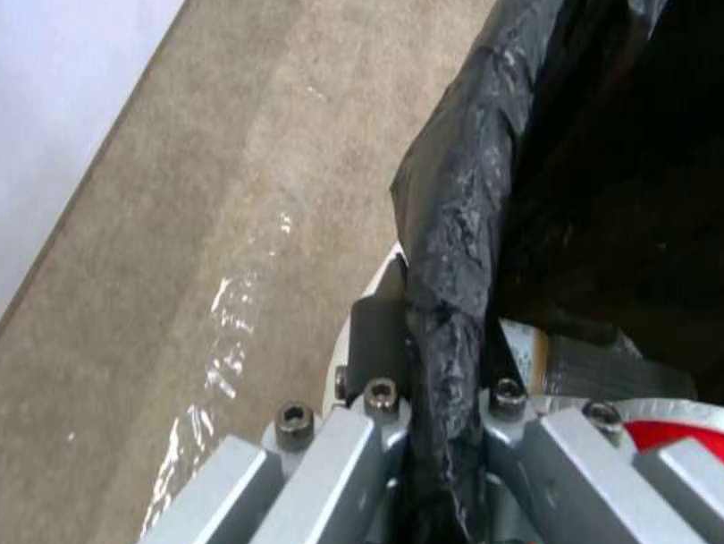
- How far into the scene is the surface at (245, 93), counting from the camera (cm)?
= 59.1
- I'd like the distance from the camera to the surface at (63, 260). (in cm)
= 46.4
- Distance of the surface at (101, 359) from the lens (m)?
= 0.436
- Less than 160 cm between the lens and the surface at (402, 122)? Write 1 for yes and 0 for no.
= 1
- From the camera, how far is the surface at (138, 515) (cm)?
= 39.4
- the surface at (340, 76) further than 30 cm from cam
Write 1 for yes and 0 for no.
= 1
